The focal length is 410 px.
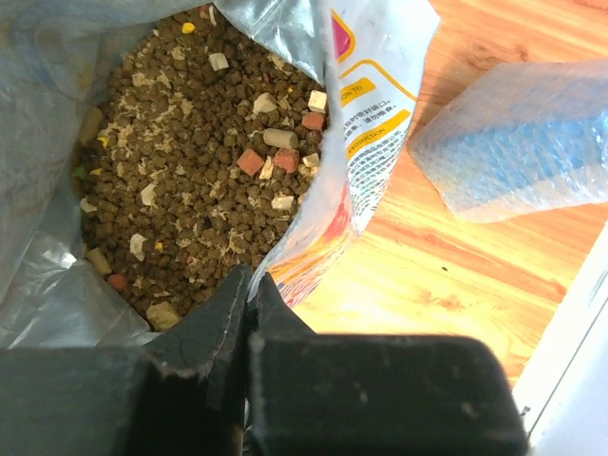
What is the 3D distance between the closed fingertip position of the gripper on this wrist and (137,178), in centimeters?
17.4

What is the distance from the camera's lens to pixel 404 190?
1.322 ft

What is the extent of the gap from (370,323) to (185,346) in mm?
371

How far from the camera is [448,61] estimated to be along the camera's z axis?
1.248 feet

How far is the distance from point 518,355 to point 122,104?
44.4 centimetres

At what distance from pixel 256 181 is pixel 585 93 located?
7.41 inches

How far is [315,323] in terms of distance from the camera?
0.429 metres

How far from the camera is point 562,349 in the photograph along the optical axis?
46.6 cm

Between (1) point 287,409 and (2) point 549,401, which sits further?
(2) point 549,401

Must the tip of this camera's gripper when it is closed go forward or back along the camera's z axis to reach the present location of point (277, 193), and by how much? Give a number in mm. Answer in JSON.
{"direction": "forward", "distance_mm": 125}

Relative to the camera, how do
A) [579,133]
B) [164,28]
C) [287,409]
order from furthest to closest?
[164,28] > [579,133] > [287,409]

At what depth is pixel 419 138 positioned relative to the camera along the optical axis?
37.7 centimetres

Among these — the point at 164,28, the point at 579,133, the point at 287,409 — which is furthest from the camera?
the point at 164,28

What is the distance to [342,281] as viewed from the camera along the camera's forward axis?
420mm

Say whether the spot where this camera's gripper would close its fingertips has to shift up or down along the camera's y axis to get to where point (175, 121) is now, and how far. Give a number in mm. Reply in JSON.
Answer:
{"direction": "up", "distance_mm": 92}

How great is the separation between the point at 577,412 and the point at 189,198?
0.487 meters

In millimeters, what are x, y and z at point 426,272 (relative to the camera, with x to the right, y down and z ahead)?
(121, 44, 420)

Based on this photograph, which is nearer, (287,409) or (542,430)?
(287,409)

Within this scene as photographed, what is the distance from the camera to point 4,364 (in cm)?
3.1

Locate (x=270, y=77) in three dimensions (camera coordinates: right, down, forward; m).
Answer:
(-0.023, -0.099, 0.267)

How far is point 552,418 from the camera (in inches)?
19.46

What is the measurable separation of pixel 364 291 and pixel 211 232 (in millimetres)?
200

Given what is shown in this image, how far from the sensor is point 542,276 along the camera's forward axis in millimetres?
424

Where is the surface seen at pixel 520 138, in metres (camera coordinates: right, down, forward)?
(0.126, -0.053, 0.250)

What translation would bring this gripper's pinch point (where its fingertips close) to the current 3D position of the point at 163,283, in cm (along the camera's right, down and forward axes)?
(-8.0, 2.2, 13.2)

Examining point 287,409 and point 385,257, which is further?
point 385,257

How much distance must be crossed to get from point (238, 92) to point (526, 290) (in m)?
0.343
